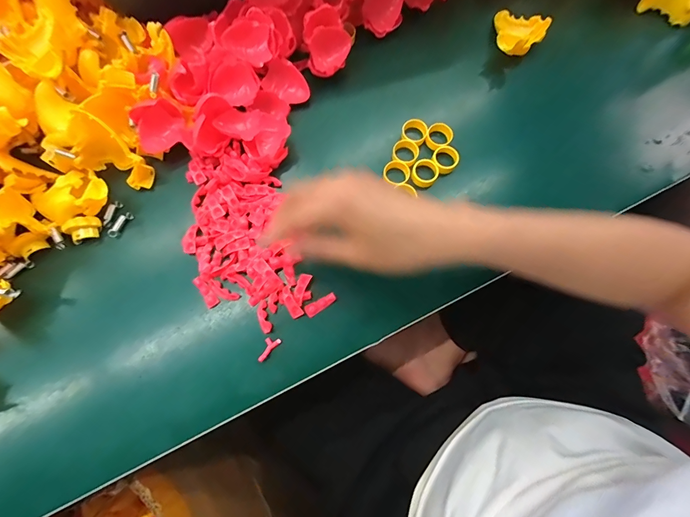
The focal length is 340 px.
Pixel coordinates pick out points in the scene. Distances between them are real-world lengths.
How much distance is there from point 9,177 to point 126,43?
16.3cm

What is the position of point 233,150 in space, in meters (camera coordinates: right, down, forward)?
(-0.111, -0.108, 0.340)

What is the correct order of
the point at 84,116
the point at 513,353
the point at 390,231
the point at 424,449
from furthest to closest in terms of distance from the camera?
1. the point at 513,353
2. the point at 424,449
3. the point at 84,116
4. the point at 390,231

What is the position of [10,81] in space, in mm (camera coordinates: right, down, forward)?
(-294, -156, 301)

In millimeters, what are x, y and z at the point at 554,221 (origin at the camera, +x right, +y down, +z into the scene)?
(156, -28, 255)

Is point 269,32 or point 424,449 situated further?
point 424,449

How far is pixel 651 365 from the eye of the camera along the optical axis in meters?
0.515

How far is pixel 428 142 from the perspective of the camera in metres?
0.347

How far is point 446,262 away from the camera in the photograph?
228 mm

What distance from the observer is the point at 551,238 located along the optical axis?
0.254 m

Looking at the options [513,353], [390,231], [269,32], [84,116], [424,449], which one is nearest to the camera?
[390,231]

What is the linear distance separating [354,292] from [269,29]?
0.865 ft

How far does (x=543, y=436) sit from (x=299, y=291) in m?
0.266

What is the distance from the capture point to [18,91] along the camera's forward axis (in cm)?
30.1

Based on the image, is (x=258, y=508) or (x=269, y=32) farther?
(x=258, y=508)

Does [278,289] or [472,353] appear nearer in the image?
[278,289]

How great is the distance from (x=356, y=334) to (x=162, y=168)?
256 mm

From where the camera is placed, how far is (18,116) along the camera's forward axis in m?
0.295

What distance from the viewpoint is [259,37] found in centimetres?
33.0

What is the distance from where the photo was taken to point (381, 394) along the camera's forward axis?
448 millimetres

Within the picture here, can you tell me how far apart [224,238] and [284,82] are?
174 millimetres

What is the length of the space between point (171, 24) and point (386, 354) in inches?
17.97

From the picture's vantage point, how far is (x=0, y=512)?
512 millimetres
